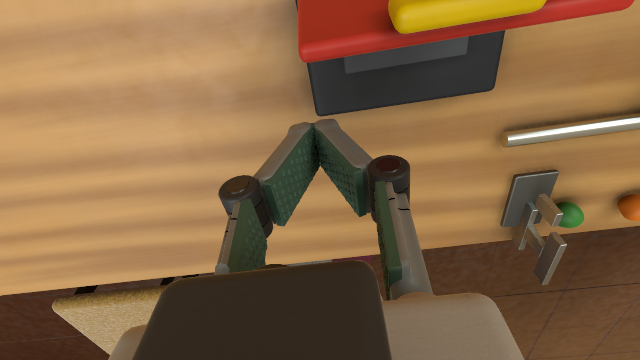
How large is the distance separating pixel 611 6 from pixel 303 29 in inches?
4.30

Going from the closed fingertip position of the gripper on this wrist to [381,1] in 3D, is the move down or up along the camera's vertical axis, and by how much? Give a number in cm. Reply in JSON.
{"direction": "up", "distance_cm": 5.7}

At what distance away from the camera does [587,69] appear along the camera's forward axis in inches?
9.36

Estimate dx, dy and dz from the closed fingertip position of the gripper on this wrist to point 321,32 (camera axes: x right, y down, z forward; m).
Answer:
(0.002, -0.041, -0.039)

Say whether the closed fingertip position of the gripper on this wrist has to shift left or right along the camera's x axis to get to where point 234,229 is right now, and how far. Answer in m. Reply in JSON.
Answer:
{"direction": "left", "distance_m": 0.027}

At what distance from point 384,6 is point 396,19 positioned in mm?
25

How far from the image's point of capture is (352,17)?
0.12 m

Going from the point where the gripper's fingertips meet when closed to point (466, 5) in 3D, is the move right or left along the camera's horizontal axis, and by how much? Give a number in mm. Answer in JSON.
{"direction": "right", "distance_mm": 49}

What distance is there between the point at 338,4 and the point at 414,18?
42 millimetres

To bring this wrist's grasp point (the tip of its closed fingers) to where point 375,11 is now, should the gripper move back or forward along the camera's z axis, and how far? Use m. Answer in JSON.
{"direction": "back", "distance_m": 0.036}

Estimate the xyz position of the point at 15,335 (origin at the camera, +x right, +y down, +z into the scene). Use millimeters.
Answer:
(-1970, 1006, 2003)

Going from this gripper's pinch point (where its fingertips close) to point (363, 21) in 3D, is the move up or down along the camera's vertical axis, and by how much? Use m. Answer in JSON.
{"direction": "up", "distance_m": 0.045}

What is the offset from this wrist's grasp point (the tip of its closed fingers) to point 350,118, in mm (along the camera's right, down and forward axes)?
(27, -36, 103)

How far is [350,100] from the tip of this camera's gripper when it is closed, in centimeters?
8.2

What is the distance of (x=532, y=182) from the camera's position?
0.30 m

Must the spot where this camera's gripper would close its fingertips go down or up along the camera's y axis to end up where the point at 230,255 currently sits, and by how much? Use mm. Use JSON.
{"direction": "down", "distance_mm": 38}

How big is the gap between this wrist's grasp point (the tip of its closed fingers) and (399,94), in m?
0.10

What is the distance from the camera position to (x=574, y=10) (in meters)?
0.11

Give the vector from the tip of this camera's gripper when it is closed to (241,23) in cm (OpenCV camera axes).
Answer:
(-5.3, -9.4, 5.9)

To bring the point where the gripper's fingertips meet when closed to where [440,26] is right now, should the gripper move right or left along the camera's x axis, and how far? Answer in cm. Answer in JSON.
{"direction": "right", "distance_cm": 4.3}
